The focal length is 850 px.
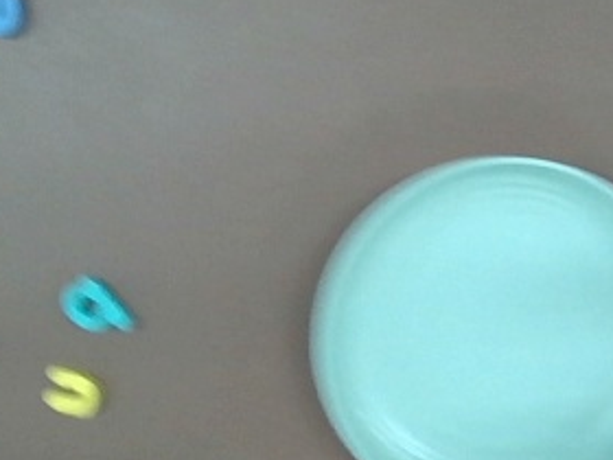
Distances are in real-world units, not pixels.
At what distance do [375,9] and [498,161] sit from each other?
0.100 metres

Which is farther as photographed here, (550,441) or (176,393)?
(176,393)

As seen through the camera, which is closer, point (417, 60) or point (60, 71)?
point (417, 60)

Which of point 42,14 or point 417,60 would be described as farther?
point 42,14

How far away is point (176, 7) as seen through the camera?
18.26 inches

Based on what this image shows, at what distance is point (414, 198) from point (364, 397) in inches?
4.43

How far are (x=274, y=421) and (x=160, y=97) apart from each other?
0.184m

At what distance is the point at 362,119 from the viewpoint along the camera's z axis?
454 mm

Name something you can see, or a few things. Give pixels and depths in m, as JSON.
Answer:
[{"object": "green plate", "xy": [506, 340], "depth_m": 0.449}]

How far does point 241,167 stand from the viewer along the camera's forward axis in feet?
1.536

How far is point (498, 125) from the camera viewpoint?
443 mm

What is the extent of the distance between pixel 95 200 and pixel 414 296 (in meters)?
0.177

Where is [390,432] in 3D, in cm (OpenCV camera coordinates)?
(4.6, 11.2, 46.1)

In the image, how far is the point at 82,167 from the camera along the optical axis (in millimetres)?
482

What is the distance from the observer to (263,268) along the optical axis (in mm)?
472

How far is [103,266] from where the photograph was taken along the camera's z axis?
0.487 meters

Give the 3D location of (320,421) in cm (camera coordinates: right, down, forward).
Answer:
(0.8, 10.8, 47.8)

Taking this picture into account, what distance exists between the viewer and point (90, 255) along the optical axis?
1.600 ft
